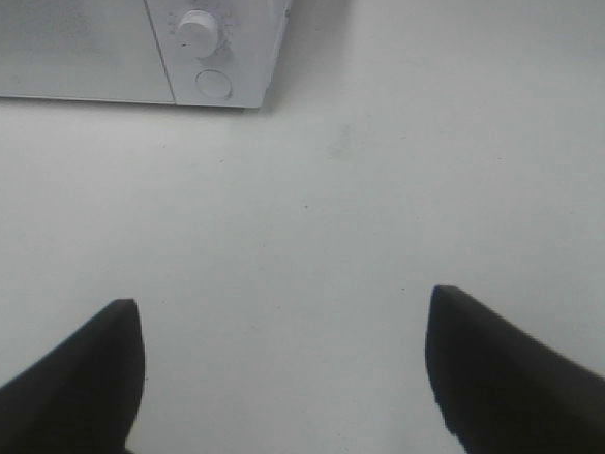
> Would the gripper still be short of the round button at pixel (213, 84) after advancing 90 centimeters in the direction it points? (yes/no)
No.
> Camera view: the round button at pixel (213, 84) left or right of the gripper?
Left.
